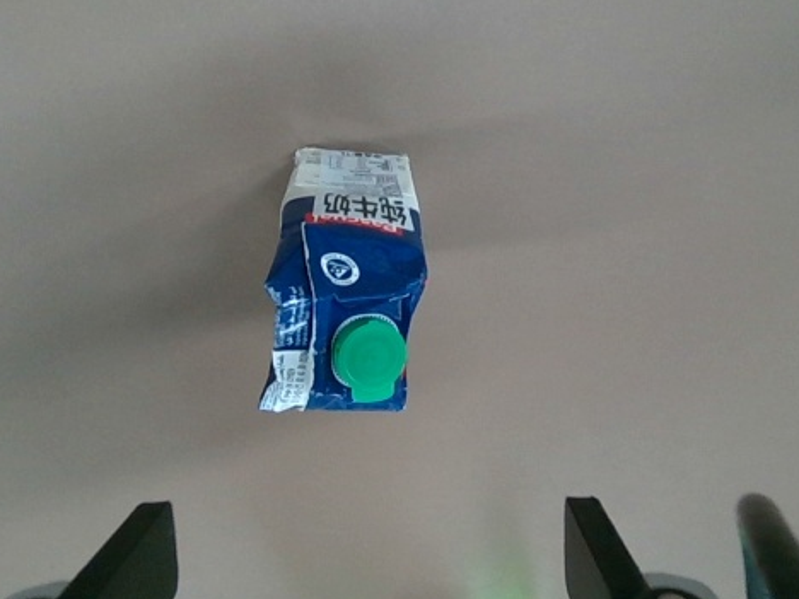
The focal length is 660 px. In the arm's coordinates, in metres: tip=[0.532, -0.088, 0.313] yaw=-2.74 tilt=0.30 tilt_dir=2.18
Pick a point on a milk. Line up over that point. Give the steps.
Milk: pixel (350, 309)
Where the gripper would land: (365, 292)
Error right in the picture ≈ -0.006 m
Error up in the picture ≈ -0.006 m
Picture right, in the arm's axes = (cos(yaw), sin(yaw)) = (cos(-2.74), sin(-2.74)) = (-0.920, -0.391)
Picture up, in the arm's axes = (-sin(yaw), cos(yaw)) = (0.391, -0.920)
Move = error right × picture right + error up × picture up = -0.006 × (-0.920, -0.391) + (-0.006) × (0.391, -0.920) = (0.003, 0.008) m
Target = tip + move = (0.532, -0.088) + (0.003, 0.008) = (0.535, -0.080) m
Length of the move = √(0.003² + 0.008²) = 0.009 m
Lined up to begin with (within 0.02 m)? 0.009 < 0.02, so yes
